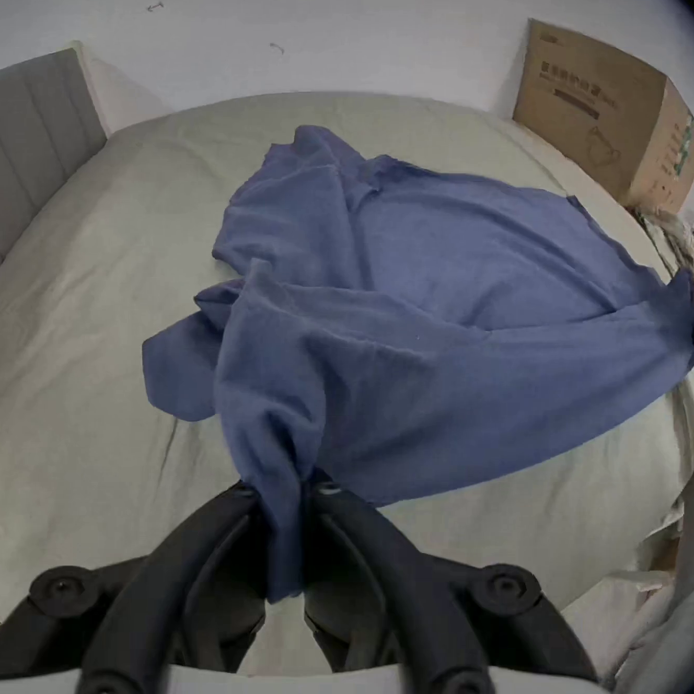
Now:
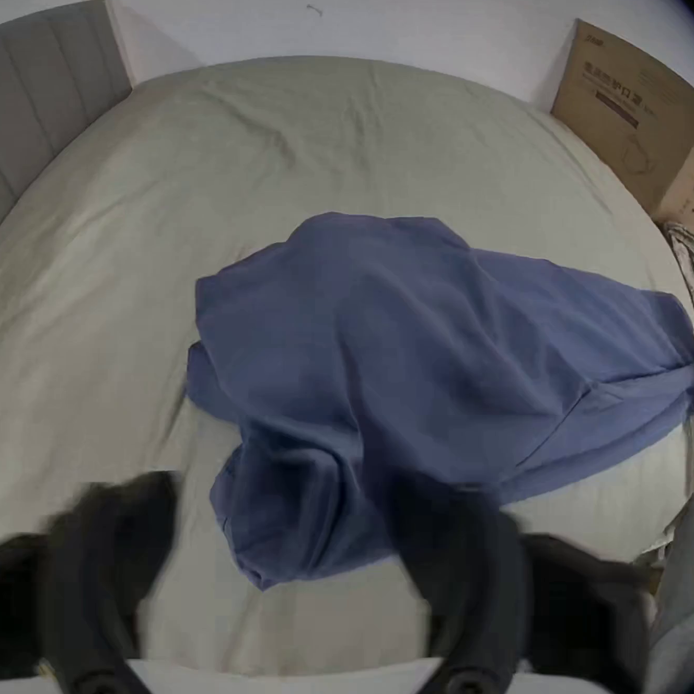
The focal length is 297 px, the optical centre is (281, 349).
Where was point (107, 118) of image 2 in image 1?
[85, 170]
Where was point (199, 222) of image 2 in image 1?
[175, 280]
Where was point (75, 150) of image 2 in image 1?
[56, 204]
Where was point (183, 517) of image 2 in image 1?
hidden
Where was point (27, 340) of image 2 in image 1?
[25, 401]
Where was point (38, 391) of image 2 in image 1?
[40, 450]
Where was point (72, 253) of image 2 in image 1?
[60, 314]
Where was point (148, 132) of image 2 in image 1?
[123, 185]
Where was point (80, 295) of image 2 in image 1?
[70, 357]
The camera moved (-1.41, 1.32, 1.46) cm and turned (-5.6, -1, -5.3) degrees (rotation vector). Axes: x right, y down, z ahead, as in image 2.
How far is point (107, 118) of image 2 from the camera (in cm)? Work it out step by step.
In image 1: (85, 170)
Lens distortion: too large to triangulate
Estimated depth ≈ 45.7 cm
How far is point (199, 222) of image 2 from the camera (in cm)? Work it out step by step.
In image 1: (175, 280)
Lens distortion: too large to triangulate
Estimated depth ≈ 23.3 cm
